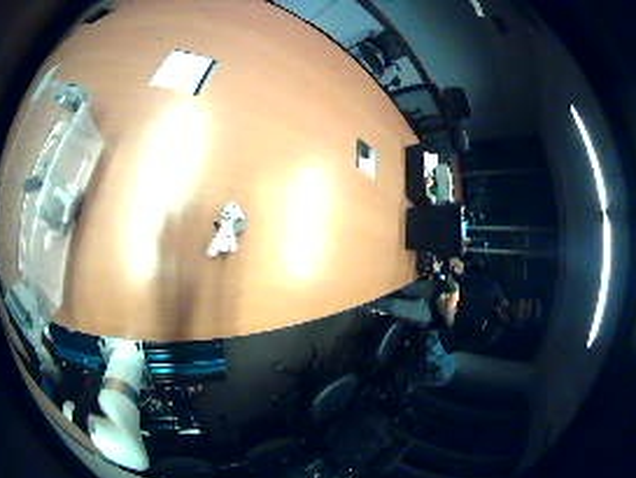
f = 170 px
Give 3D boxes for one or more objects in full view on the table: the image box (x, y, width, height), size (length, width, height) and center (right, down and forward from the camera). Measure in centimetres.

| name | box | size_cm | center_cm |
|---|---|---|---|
| white plush toy | [207, 203, 40, 56] | [12.6, 6.1, 5.0] | [-21.2, -1.9, 37.3] |

